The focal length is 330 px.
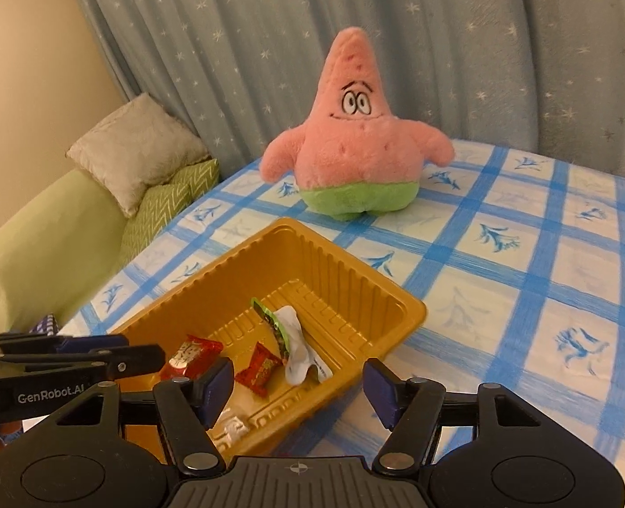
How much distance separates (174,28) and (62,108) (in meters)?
0.685

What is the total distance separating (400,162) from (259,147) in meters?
0.754

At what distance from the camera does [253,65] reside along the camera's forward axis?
2.711ft

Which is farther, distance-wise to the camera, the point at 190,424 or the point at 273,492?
the point at 190,424

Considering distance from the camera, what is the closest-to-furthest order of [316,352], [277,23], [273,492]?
1. [273,492]
2. [316,352]
3. [277,23]

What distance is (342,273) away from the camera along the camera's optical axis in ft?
1.018

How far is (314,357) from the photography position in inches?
11.48

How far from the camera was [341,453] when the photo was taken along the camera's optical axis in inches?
8.97

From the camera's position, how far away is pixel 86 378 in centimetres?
12.0

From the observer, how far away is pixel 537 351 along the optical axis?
23.8 cm

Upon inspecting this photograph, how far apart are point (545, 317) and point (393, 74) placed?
1.971ft

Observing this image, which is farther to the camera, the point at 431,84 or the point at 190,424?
the point at 431,84

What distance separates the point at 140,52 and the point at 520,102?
4.344ft

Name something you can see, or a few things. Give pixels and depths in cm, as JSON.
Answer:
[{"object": "gold plastic tray", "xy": [344, 280], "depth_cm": 31.1}, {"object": "blue-checked tablecloth", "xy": [522, 266], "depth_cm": 31.3}, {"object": "red packet", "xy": [259, 368], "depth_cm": 28.9}, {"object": "green-edged wrapper", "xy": [276, 329], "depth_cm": 30.3}, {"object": "red-ended candy", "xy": [191, 356], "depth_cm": 30.8}, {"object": "pink star plush toy", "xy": [357, 150], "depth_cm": 36.3}]

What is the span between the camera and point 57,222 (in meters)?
1.002

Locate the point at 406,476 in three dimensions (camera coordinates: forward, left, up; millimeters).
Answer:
(52, -19, -42)

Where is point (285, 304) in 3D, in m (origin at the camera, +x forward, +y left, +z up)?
(0.370, 0.031, -0.056)

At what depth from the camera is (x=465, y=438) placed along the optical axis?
0.667ft
